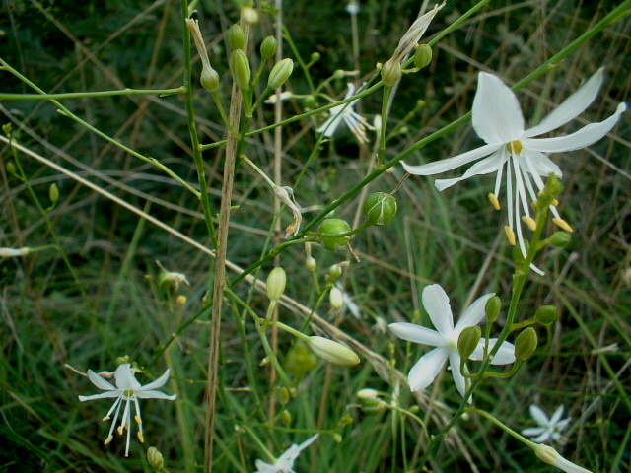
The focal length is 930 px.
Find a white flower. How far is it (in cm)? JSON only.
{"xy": [520, 148], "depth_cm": 15.3}
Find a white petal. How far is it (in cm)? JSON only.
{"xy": [576, 136], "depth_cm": 14.6}
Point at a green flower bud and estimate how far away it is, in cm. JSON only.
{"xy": [332, 351], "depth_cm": 14.6}
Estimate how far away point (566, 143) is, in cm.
14.8
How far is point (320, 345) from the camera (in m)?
0.15
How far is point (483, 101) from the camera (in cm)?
13.8
